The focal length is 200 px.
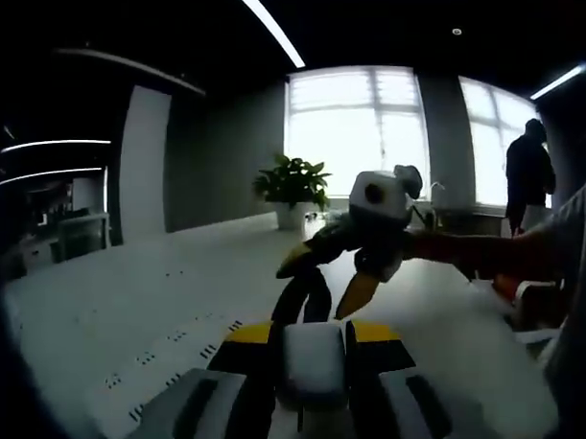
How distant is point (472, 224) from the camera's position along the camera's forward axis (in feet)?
5.09

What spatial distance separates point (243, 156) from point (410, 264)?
2.56 metres

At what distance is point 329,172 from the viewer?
2.29 metres

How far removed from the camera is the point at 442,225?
5.432ft

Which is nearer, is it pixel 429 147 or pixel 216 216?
pixel 429 147

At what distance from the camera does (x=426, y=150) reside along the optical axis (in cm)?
180.7

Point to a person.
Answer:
(527, 170)

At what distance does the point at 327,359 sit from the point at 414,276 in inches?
13.68

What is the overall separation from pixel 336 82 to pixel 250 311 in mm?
2711

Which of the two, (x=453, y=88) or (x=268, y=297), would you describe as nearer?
(x=268, y=297)

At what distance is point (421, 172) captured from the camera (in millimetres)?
1897

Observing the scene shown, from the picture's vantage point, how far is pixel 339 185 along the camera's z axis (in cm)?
226.4

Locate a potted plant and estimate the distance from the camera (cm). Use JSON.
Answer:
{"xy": [293, 184], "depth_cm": 90.2}

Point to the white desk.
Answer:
(105, 304)

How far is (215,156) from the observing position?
9.016ft

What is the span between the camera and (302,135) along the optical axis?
236.2cm

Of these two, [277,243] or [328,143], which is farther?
[328,143]

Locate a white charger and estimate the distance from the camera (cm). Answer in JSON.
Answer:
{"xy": [313, 363], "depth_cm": 7.5}

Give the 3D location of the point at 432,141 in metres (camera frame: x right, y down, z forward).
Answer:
(1.518, -0.899, 1.746)

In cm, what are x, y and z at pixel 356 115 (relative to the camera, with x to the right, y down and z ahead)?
(72.4, -124.4, 209.7)

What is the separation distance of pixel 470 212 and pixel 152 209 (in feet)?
12.68
